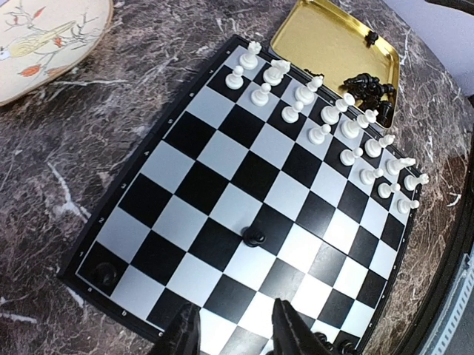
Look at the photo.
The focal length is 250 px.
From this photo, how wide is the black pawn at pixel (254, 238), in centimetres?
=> I'd say 1.6 cm.
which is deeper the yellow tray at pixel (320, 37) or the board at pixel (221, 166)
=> Farther: the yellow tray
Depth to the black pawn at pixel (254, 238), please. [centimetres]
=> I'd say 18.9 cm.
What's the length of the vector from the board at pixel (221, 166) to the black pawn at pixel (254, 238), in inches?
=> Around 2.4 in.
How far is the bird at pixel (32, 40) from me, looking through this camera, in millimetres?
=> 197 mm or so.
